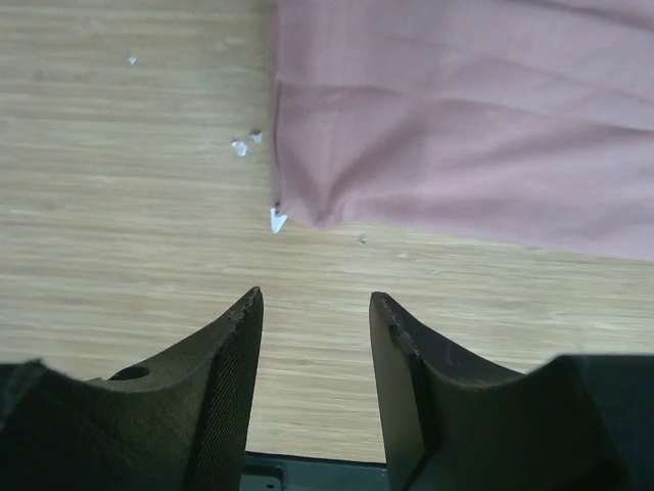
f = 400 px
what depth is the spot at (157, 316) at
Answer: 0.259 metres
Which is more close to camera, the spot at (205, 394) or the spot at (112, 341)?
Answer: The spot at (205, 394)
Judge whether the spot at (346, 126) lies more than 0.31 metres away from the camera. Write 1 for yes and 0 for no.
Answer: 0
